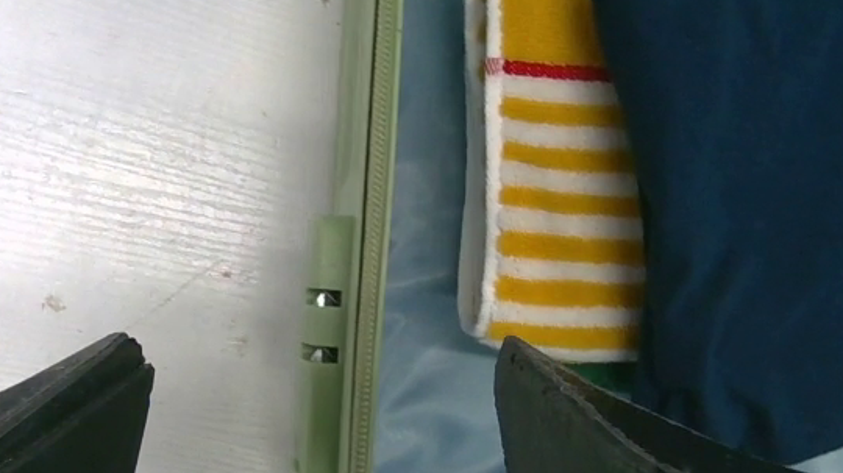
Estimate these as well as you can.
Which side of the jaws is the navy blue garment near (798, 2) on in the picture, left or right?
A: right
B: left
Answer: A
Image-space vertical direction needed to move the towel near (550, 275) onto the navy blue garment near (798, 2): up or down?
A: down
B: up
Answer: B
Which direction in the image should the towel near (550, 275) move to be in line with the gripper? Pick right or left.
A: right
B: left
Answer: B
